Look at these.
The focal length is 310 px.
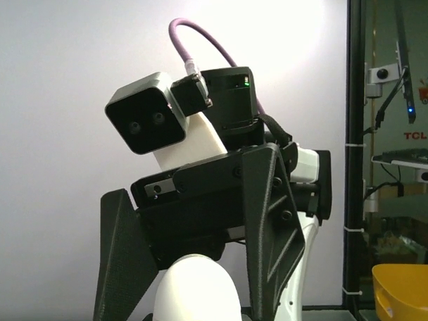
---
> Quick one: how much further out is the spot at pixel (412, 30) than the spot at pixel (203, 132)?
around 220.9cm
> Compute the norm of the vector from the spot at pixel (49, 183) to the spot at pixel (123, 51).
around 37.3cm
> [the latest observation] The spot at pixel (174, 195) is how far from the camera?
around 21.4cm
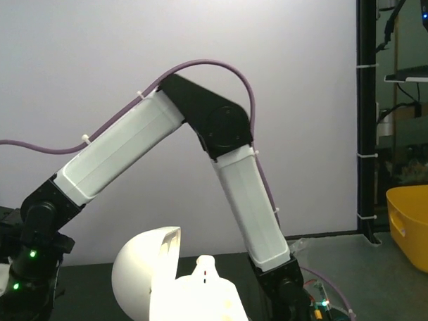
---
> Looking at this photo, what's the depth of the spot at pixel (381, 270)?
around 64.1cm
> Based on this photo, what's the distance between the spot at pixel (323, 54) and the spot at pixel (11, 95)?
around 76.0cm
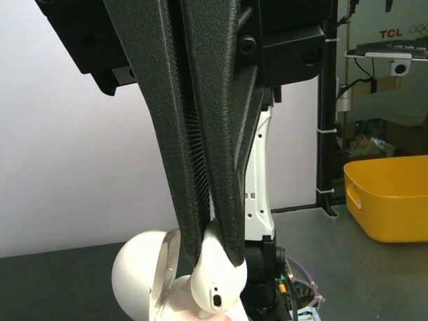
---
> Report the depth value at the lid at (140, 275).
around 7.4cm
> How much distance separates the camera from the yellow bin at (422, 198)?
around 58.8cm
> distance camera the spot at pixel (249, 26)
around 9.9cm
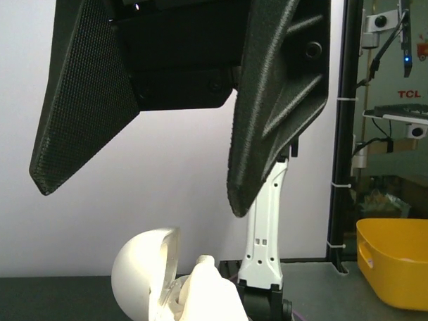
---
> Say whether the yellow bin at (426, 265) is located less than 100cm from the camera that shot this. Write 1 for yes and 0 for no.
1
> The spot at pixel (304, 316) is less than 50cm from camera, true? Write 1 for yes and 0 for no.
0
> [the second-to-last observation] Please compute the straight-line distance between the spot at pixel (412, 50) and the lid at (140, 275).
around 68.8cm
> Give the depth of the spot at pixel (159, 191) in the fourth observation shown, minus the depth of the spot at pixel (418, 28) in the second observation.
-151.9cm
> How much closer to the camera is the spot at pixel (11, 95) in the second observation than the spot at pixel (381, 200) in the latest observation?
224.7cm
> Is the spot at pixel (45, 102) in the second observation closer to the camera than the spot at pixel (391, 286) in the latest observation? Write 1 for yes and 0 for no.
0
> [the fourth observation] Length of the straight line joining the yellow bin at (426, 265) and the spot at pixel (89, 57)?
around 67.4cm
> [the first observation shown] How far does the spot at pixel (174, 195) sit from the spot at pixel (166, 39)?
around 60.4cm
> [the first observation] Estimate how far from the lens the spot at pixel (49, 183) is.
around 74.1cm
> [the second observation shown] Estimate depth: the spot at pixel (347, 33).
around 69.3cm
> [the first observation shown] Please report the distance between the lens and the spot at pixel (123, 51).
around 72.4cm
